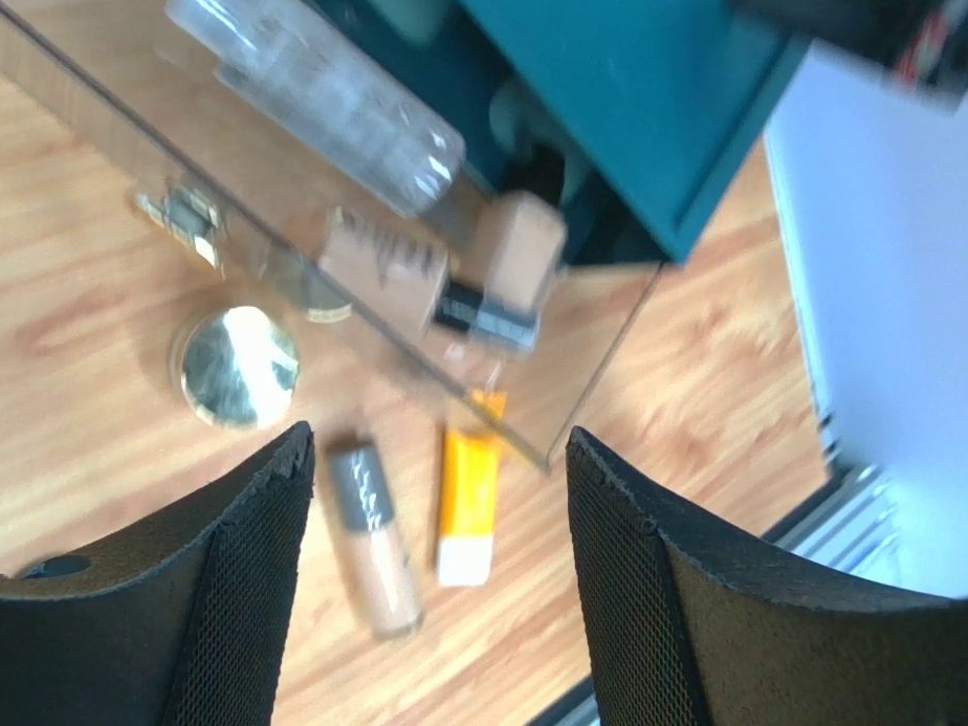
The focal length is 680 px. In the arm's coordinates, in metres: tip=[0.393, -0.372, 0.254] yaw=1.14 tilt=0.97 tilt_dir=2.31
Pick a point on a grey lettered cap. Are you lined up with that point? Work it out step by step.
Grey lettered cap: pixel (355, 462)
Spot straight below the gripper: (239, 391)
Gap right in the image ≈ 0.067 m
Gap up in the image ≈ -0.042 m
Image right, in the arm's axes = (cos(yaw), sin(yaw)) = (cos(1.14), sin(1.14)) = (0.418, 0.909)
Image up, in the arm's axes = (-sin(yaw), cos(yaw)) = (-0.909, 0.418)
Move = gap right × image right + gap up × image up = 0.067 × (0.418, 0.909) + (-0.042) × (-0.909, 0.418) = (0.066, 0.043) m
Goal = tip + move = (0.393, -0.372) + (0.066, 0.043) = (0.459, -0.329) m
Length of the move = √(0.066² + 0.043²) = 0.079 m
Lined up (within 0.02 m)? 0.079 ≥ 0.02, so no
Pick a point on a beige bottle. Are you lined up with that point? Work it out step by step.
Beige bottle: pixel (378, 556)
Spot straight below the gripper: (239, 391)
Gap right in the image ≈ 0.082 m
Gap up in the image ≈ -0.095 m
Image right, in the arm's axes = (cos(yaw), sin(yaw)) = (cos(1.14), sin(1.14)) = (0.418, 0.909)
Image up, in the arm's axes = (-sin(yaw), cos(yaw)) = (-0.909, 0.418)
Move = gap right × image right + gap up × image up = 0.082 × (0.418, 0.909) + (-0.095) × (-0.909, 0.418) = (0.121, 0.035) m
Goal = tip + move = (0.393, -0.372) + (0.121, 0.035) = (0.514, -0.337) m
Length of the move = √(0.121² + 0.035²) = 0.126 m
Lined up (within 0.02 m)? 0.126 ≥ 0.02, so no
